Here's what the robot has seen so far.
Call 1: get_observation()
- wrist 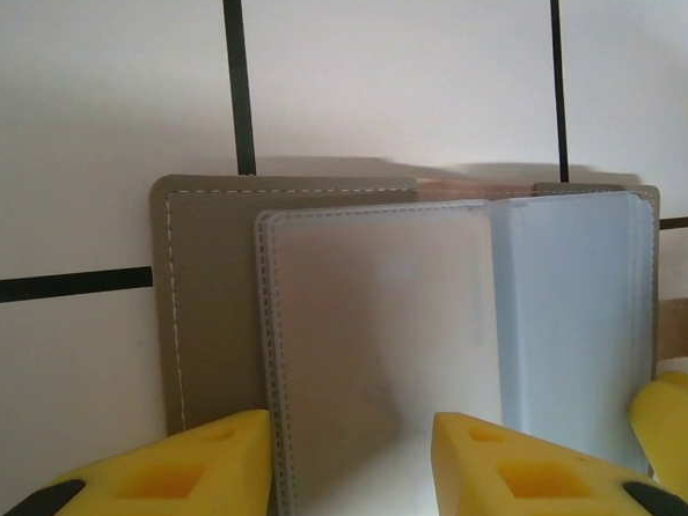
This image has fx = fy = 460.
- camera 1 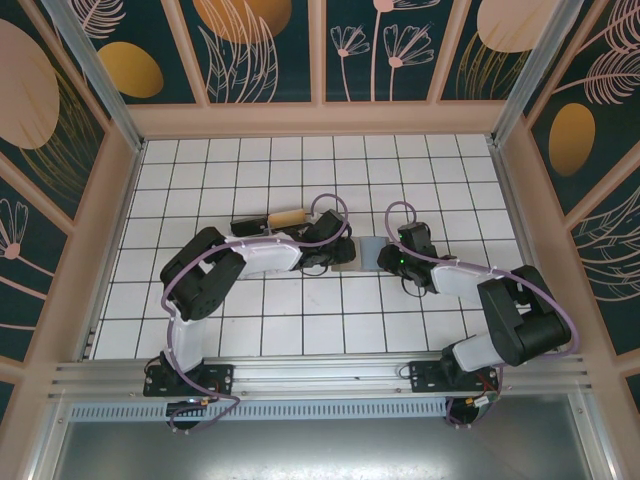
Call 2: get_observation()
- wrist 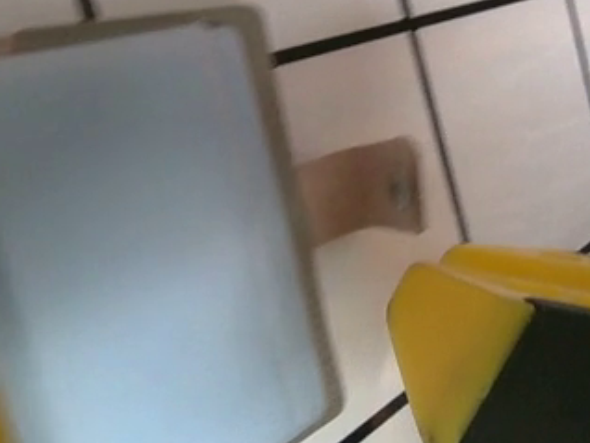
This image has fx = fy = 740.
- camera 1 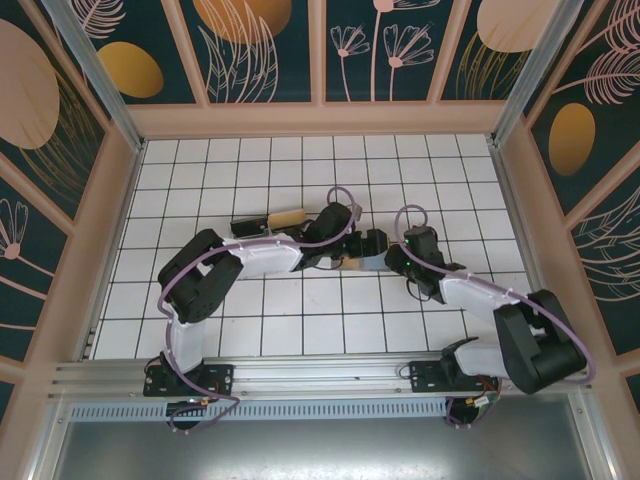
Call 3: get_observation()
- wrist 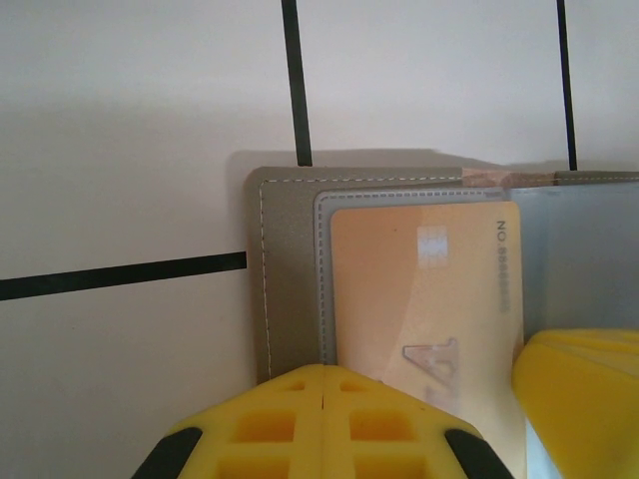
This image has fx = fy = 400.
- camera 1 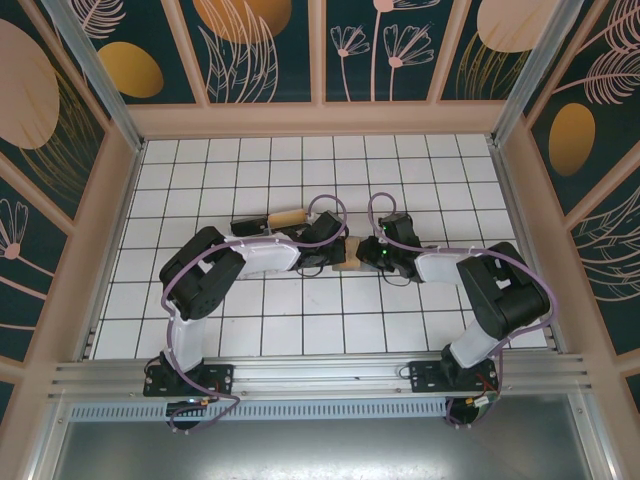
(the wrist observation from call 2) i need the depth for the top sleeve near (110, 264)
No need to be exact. 14 centimetres
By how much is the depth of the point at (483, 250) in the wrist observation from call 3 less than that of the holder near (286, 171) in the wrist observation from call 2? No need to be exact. 7 centimetres
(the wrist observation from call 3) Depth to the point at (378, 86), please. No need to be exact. 11 centimetres
